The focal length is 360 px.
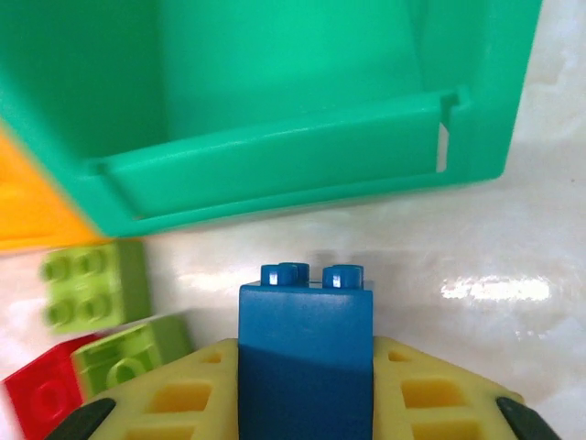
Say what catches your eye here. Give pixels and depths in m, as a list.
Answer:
- green bin [275, 174]: 0.098 m
- blue lego [305, 321]: 0.079 m
- orange-yellow bin [23, 215]: 0.116 m

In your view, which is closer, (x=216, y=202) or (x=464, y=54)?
(x=464, y=54)

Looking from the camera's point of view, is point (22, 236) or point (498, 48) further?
point (22, 236)

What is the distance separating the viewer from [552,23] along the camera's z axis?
0.12 m

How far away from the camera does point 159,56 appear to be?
5.69 inches

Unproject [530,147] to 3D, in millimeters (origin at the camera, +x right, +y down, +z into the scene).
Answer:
(79, -25, 118)

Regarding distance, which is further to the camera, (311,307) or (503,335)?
(503,335)

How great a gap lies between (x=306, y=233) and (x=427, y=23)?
78mm

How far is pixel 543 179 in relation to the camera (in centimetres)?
11.6

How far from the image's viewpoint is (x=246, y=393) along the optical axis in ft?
0.21

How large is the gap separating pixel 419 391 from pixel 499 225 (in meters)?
0.07

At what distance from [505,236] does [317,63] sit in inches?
3.54

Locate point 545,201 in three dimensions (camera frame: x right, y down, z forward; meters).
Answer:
(0.082, -0.007, 0.116)

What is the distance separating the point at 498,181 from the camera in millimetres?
120

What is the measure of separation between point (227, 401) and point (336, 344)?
26 mm

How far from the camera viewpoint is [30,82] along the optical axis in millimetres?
84

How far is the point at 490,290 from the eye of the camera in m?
0.12

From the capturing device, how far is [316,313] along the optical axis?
0.08 m
